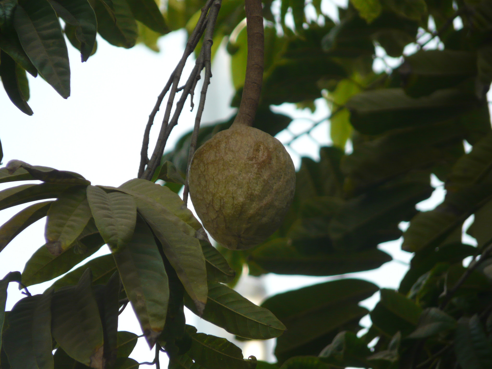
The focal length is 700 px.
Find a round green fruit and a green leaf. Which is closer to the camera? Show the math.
Round green fruit: at (241, 186), depth ≈ 57.5 cm
Green leaf: at (314, 262), depth ≈ 87.6 cm
Depths: 57.5 < 87.6
Closer: round green fruit
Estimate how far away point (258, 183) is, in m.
0.578
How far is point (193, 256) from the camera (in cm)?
48.2
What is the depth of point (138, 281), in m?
0.469
